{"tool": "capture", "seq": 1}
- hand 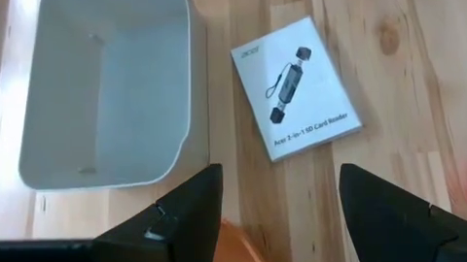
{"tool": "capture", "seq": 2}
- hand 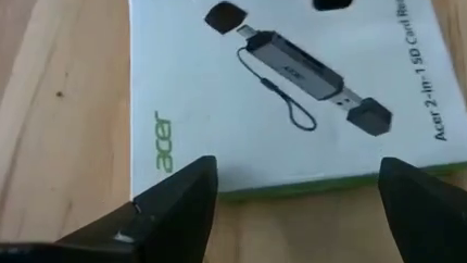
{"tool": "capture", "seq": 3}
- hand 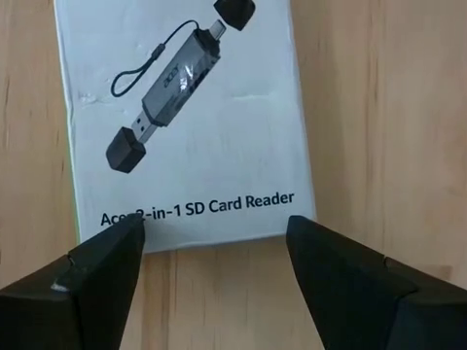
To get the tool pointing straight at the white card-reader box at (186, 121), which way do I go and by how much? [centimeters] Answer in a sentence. Pointing the fingers straight at the white card-reader box at (186, 121) calls for a shift of 1.3 cm to the left and 3.6 cm up.
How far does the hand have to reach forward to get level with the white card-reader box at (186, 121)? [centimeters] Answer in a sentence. For the fingertips to be even with the white card-reader box at (186, 121), the arm must advance 1.5 cm.
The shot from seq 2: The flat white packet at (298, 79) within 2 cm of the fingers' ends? No
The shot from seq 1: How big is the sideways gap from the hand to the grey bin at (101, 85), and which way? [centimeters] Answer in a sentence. The left-right offset of the grey bin at (101, 85) with respect to the end effector is 18.8 cm to the left.
